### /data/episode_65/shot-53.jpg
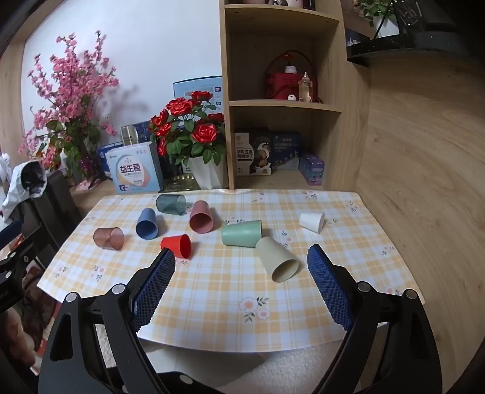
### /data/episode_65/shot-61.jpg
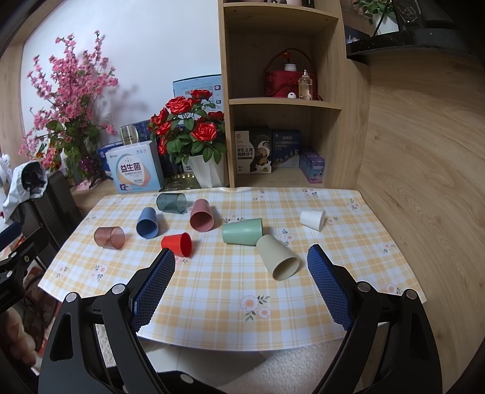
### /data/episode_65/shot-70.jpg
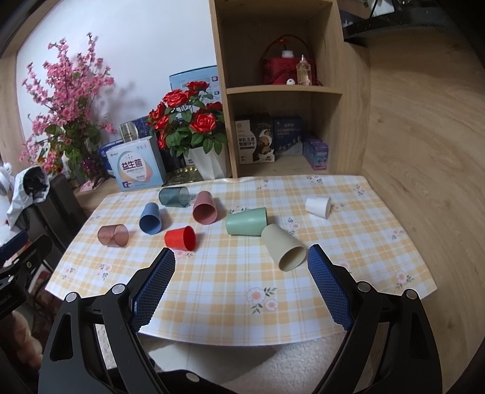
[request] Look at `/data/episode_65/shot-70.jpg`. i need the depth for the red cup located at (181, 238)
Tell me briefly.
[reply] Somewhere near 17.3 in.
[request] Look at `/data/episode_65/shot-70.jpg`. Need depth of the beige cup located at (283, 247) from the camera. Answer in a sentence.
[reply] Its depth is about 14.6 in.
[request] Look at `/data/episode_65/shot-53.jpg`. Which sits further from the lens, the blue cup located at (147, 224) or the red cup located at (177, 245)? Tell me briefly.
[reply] The blue cup.
